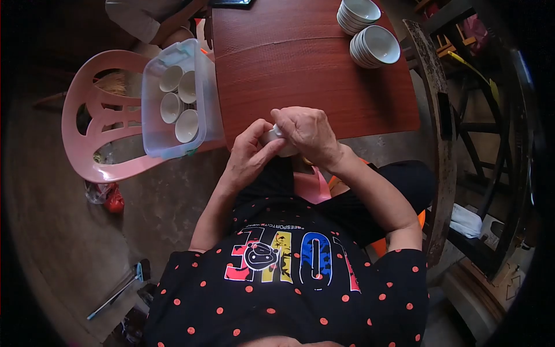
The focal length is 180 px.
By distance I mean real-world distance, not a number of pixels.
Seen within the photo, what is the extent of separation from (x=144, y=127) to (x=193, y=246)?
0.371 meters

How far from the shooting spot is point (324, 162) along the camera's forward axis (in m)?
0.261

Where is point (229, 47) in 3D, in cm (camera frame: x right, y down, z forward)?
(-12.8, -34.9, 40.7)

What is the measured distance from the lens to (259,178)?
50.9 centimetres

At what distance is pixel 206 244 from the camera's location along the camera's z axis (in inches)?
12.33

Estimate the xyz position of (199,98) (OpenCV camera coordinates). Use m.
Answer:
(-0.180, -0.173, 0.379)

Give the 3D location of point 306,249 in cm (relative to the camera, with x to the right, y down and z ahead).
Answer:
(5.0, 12.3, 25.4)

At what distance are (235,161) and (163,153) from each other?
28.4cm

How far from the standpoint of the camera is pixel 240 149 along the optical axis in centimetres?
26.4

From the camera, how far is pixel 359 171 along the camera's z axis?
0.255 m

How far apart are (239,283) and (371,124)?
0.467 meters

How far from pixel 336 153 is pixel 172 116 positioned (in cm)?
50.9

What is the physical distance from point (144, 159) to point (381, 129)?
2.372ft

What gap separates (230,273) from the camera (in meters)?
0.208

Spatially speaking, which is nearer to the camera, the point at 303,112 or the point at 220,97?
the point at 303,112

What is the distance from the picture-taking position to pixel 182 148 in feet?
1.320

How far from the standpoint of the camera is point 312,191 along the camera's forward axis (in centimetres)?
57.6

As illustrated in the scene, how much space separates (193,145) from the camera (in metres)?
0.398

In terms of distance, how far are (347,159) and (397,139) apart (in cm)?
90.8
